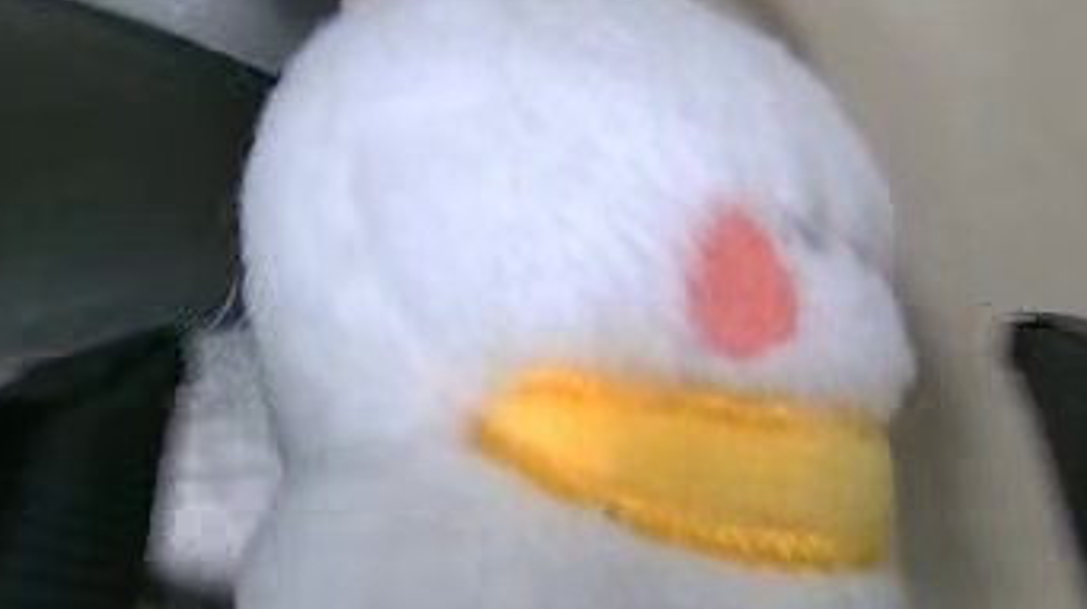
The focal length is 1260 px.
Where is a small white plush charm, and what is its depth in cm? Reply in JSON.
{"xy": [578, 607], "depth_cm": 8.2}
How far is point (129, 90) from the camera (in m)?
0.29
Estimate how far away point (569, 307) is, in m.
0.09
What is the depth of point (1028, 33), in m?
0.12
